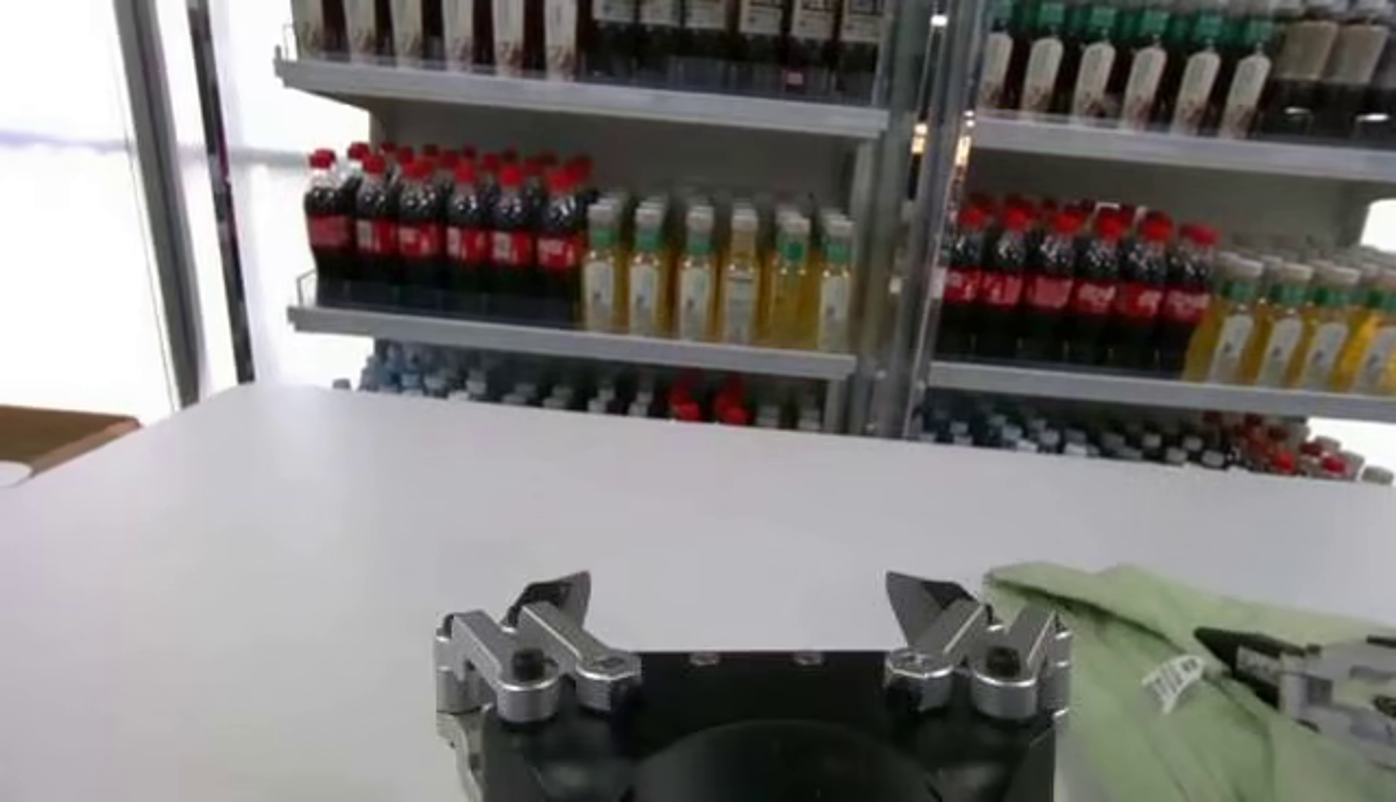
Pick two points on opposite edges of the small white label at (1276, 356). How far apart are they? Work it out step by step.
Physical size ≈ 10.8 cm
Endpoints: (1265, 385), (1291, 318)
Size in the image = √((1291 - 1265)² + (385 - 318)²) = 72 px
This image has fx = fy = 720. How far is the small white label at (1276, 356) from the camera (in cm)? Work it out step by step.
Distance from the camera = focal length · physical size / size in the image = 720 · 10.8 / 72 = 108.0 cm
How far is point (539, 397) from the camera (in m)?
1.294
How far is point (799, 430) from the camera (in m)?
1.268
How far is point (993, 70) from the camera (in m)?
1.030
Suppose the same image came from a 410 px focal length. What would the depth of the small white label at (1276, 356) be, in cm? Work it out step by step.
Distance from the camera = focal length · physical size / size in the image = 410 · 10.8 / 72 = 61.5 cm
